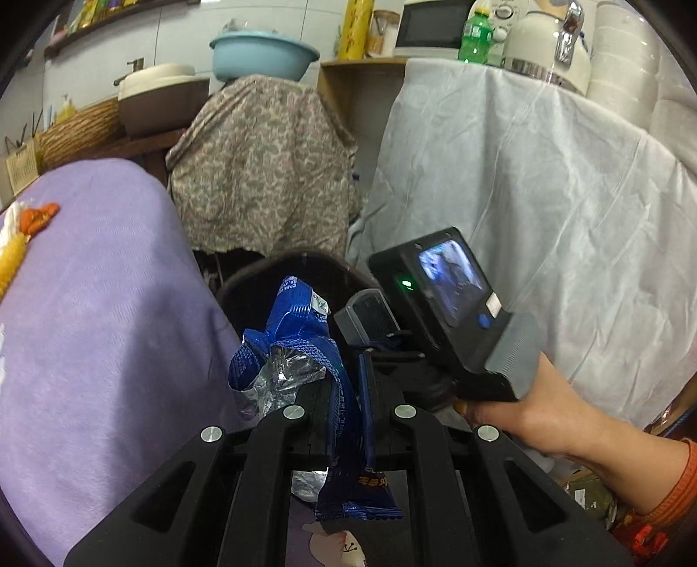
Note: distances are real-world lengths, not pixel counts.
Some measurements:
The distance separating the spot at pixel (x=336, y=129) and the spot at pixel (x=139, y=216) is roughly 729 millimeters.
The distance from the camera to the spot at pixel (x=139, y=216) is 166 millimeters.
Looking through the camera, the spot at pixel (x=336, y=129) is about 727 millimeters away.
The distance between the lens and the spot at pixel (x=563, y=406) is 130 millimeters.
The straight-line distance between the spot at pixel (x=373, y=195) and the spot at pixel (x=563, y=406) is 624 millimeters.
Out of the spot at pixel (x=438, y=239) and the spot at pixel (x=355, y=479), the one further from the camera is the spot at pixel (x=438, y=239).
